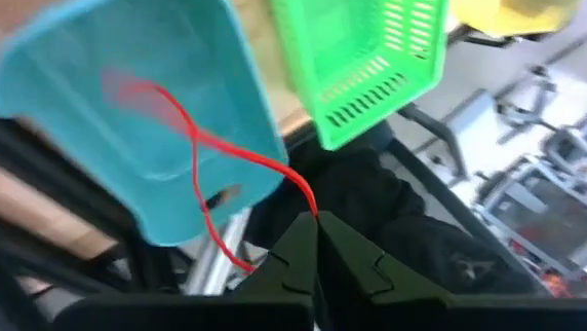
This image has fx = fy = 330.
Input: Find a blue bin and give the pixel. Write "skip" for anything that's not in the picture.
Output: [130, 92]
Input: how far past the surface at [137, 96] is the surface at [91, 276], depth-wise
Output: 57 mm, approximately.
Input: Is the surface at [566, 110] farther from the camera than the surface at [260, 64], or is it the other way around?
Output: The surface at [566, 110] is the farther one.
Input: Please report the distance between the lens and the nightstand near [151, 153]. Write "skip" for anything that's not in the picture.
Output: skip
